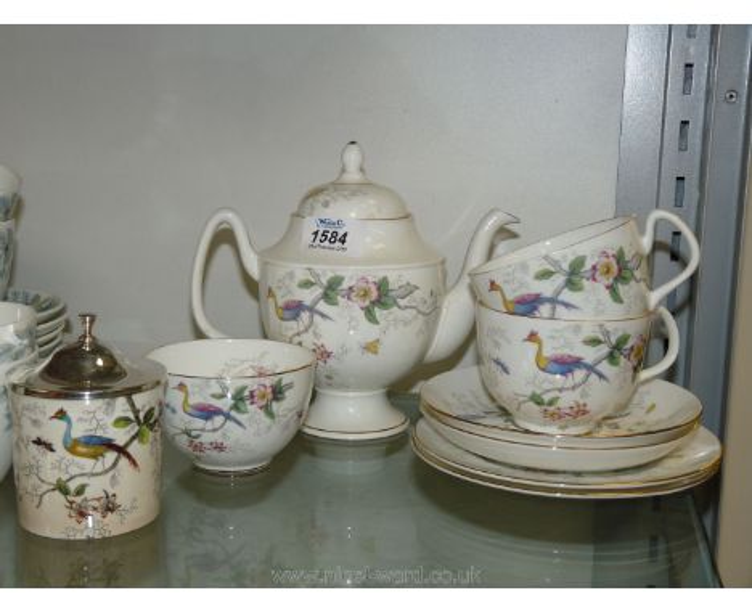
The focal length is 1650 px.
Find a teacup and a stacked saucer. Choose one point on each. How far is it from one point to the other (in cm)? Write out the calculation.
Teacup: pixel (584, 272), depth ≈ 87.7 cm
Stacked saucer: pixel (568, 460), depth ≈ 86.4 cm
Offset across the image ≈ 9.9 cm
Depth offset = 87.7 - 86.4 = 1.3 cm
Total distance = sqrt(offset across the image^2 + depth offset^2) = sqrt(9.9^2 + 1.3^2) = 10.0 cm
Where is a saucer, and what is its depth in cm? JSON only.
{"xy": [576, 483], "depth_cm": 85.7}
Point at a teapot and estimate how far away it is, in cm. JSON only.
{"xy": [355, 296], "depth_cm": 93.7}
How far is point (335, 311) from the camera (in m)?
0.941
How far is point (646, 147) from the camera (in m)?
1.028
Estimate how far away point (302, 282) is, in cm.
94.5
